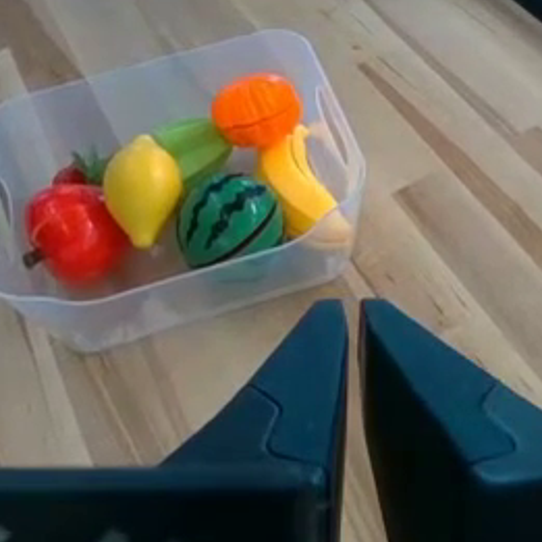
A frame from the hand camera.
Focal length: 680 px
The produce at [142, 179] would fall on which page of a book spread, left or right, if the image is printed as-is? left
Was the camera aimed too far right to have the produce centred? yes
